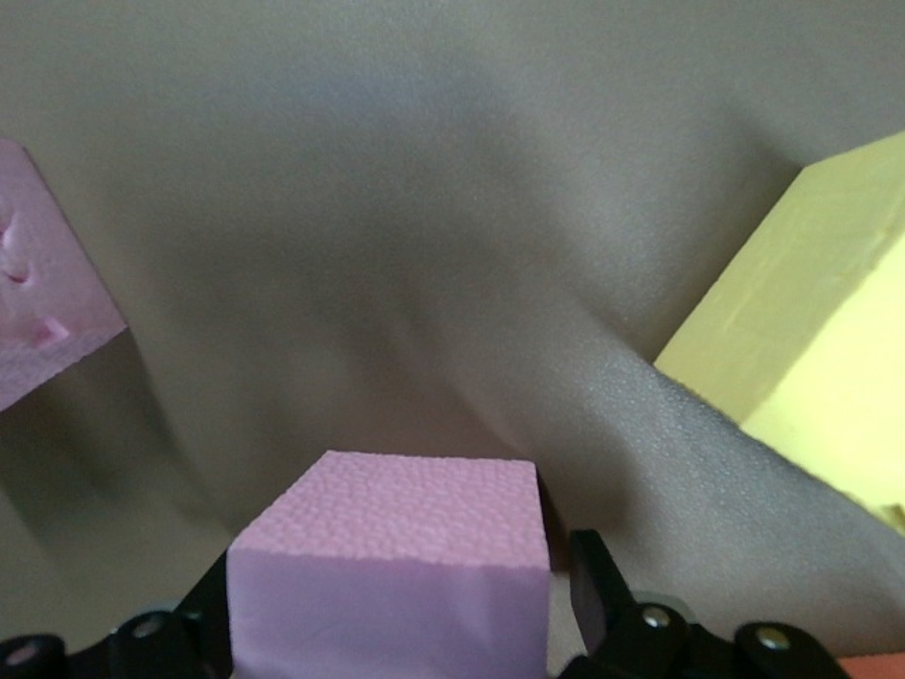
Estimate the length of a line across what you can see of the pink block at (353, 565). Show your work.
Real size: about 5.6 cm
Edges: (228, 565), (547, 565)
Apparent size = 547 - 228 = 319 px
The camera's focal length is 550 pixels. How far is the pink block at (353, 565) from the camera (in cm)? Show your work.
Depth = focal length * real size / apparent size = 550 * 5.6 / 319 = 9.7 cm
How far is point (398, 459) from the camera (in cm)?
14.9
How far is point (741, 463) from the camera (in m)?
0.143
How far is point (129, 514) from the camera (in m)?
0.164
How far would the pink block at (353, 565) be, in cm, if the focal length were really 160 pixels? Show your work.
Depth = focal length * real size / apparent size = 160 * 5.6 / 319 = 2.8 cm
